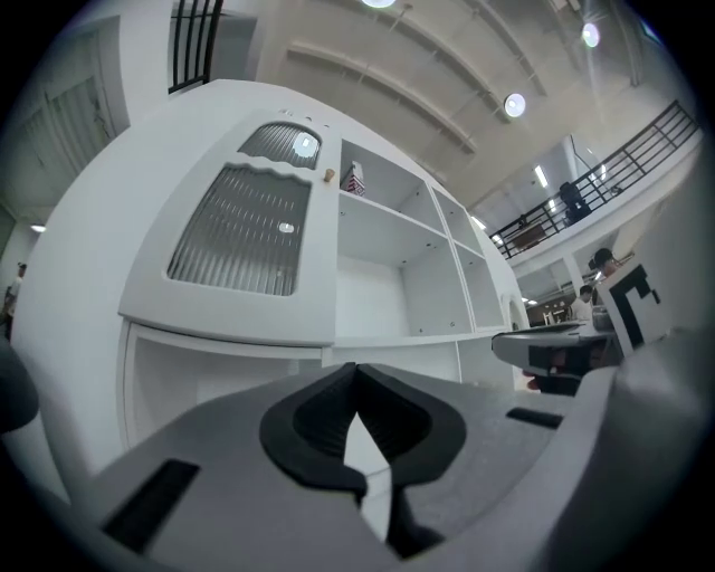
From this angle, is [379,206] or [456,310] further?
[456,310]

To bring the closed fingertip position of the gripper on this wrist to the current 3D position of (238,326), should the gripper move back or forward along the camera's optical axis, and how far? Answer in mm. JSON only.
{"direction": "forward", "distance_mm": 63}

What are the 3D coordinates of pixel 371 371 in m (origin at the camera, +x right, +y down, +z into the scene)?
(0.008, 0.052, 0.094)

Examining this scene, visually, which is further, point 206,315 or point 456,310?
point 456,310

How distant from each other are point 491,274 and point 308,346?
0.754 m

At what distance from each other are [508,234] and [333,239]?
5340 mm

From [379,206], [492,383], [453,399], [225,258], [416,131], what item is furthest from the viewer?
[416,131]

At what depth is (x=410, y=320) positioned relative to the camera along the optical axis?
61.9cm

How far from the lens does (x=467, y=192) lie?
4.492m

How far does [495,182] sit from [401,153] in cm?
444.5

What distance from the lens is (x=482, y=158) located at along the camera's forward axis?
3.768m

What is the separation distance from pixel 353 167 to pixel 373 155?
0.123 metres

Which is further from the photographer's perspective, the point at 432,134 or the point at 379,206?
the point at 432,134

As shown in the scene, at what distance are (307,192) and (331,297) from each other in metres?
0.211

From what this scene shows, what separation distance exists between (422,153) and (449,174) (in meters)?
1.294

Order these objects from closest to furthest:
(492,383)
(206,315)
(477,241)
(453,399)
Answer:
(453,399) → (206,315) → (492,383) → (477,241)

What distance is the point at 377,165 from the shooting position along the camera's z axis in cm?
57.8

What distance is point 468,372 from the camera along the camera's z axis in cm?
63.0

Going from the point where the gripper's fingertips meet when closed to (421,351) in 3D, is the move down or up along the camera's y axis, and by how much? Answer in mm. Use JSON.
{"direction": "down", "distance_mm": 207}

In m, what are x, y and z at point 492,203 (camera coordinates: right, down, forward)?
(4.201, -2.534, 4.233)

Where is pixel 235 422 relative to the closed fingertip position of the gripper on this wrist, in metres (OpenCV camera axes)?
(-0.053, -0.003, -0.067)

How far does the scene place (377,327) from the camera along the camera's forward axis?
55.1 cm

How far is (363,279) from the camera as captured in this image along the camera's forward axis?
597 millimetres

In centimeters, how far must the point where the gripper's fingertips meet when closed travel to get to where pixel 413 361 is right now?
55.3

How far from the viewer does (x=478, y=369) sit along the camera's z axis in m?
0.594

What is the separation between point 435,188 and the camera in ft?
2.166

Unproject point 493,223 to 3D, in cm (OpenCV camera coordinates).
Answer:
(447.4, -200.6, 459.7)
